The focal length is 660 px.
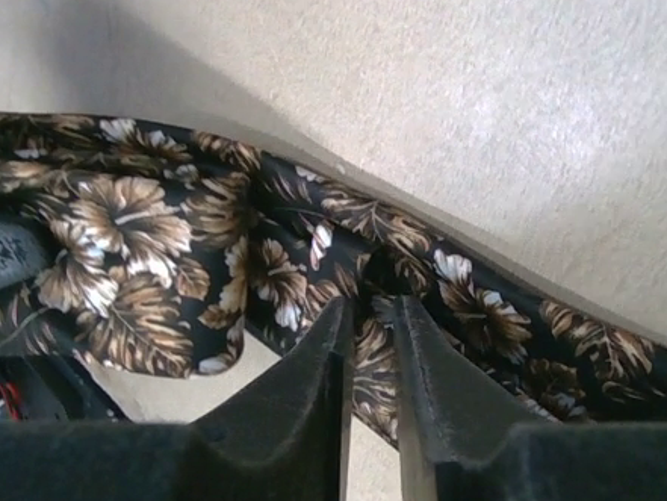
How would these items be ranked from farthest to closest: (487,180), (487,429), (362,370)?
(362,370), (487,180), (487,429)

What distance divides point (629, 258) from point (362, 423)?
3.78 inches

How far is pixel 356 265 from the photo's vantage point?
145 mm

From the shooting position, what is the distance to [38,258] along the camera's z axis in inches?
6.40

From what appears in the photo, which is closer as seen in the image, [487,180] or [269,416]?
[269,416]

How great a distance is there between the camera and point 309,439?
0.073 m

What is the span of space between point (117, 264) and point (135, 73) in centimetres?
7.3

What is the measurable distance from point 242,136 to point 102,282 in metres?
0.051

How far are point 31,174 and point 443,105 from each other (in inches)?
3.90

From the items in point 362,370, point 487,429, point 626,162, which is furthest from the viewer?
point 362,370

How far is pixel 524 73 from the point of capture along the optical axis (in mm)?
113

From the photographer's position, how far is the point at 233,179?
0.160 metres

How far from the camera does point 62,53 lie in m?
0.235

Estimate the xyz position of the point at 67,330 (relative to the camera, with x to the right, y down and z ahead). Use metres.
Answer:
(-0.066, 0.020, 0.169)

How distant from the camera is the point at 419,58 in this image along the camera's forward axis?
0.128 metres

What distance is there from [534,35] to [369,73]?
4.0 centimetres

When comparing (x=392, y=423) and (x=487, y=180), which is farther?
(x=392, y=423)

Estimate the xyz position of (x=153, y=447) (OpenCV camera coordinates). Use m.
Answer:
(-0.009, 0.010, 0.035)

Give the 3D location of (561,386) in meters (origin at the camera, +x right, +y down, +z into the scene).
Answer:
(0.043, 0.026, 0.122)

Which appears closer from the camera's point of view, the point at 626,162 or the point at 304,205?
the point at 626,162

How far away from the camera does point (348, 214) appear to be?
149 mm

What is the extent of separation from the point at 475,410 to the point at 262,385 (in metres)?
0.031

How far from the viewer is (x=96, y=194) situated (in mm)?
157
